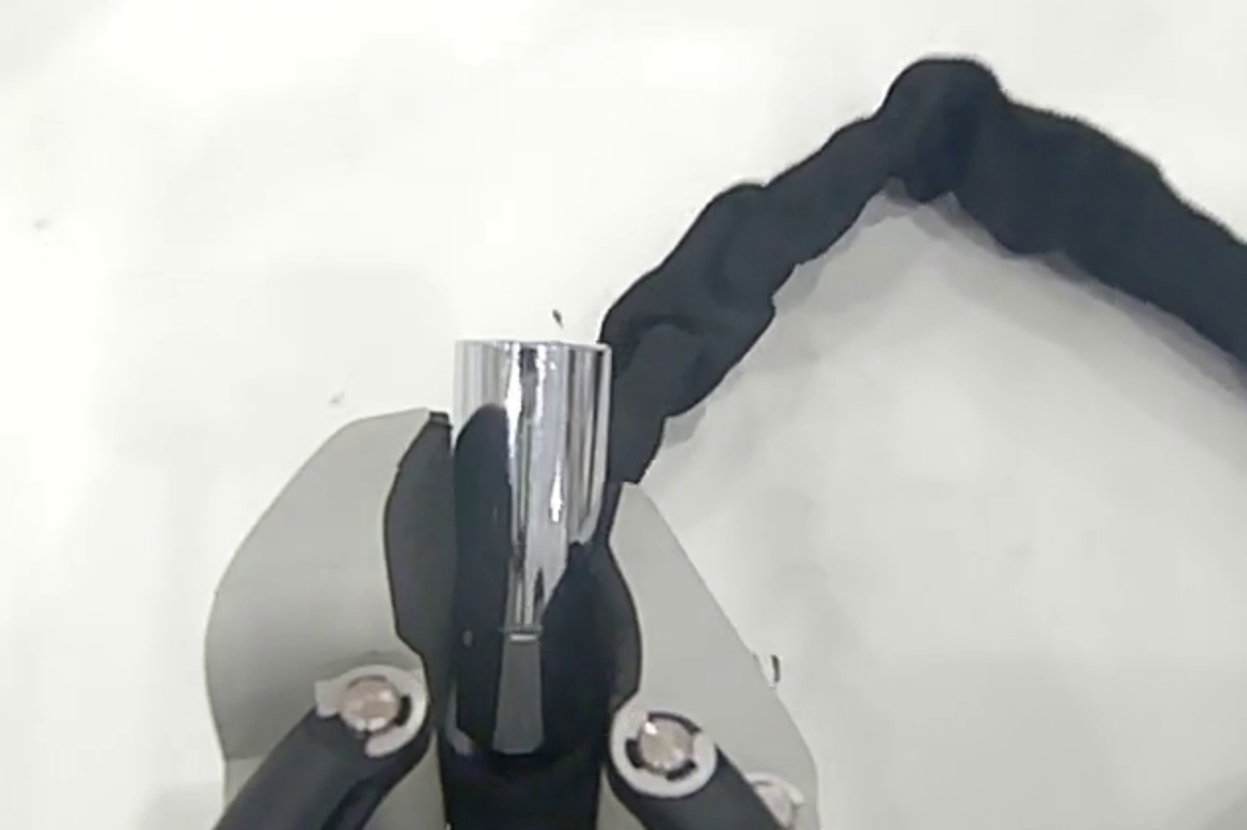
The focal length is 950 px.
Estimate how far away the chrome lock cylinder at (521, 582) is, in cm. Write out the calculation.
Physical size ≈ 4.9 cm
Edge pixels: (514, 754), (533, 340)
Size in the image = √((533 − 514)² + (754 − 340)²) = 414 px
Depth = focal length × physical size / size in the image = 950 × 4.9 / 414 = 11.2 cm
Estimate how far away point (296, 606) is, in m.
0.096
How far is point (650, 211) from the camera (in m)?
0.204
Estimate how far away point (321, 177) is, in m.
0.206
